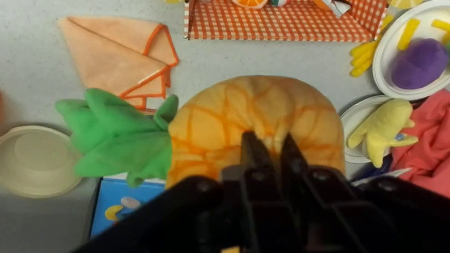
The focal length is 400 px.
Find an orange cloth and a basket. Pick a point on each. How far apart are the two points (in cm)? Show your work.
Orange cloth: pixel (123, 53), depth ≈ 57.2 cm
Basket: pixel (216, 21), depth ≈ 51.9 cm
Difference in the image plane ≈ 13.7 cm
Depth difference = 57.2 - 51.9 = 5.3 cm
Straight-line distance = √(difference in the image plane² + depth difference²) = √(13.7² + 5.3²) = 14.7 cm
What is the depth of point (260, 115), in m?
0.166
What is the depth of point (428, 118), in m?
0.716
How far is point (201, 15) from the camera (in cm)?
52.4
